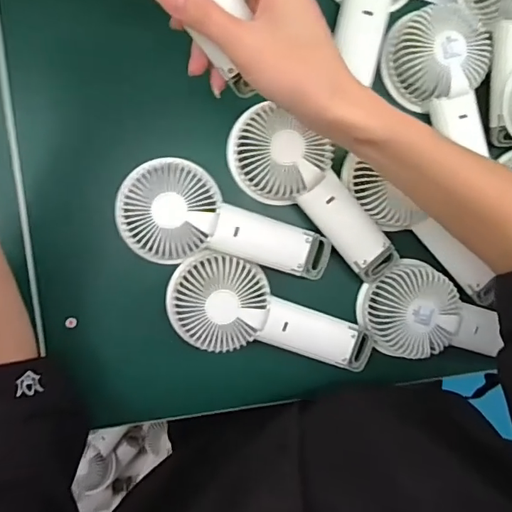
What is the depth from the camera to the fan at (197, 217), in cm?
42.9
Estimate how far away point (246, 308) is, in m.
0.41
